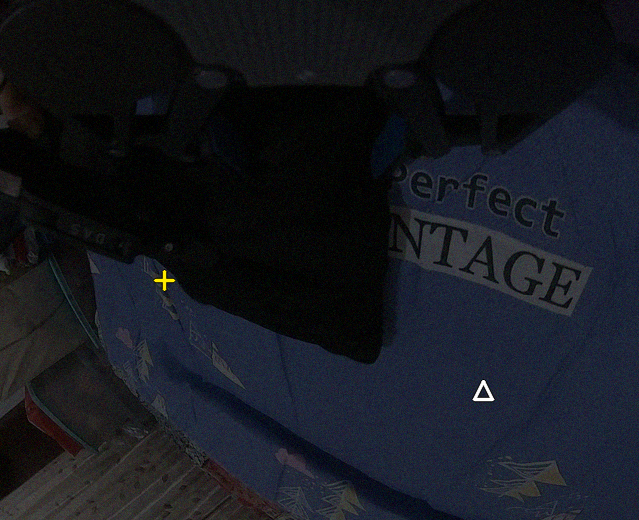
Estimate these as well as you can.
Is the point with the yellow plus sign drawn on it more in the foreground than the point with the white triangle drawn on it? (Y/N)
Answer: N.
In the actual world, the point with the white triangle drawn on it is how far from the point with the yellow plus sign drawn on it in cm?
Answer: Estimated: 44.9cm.
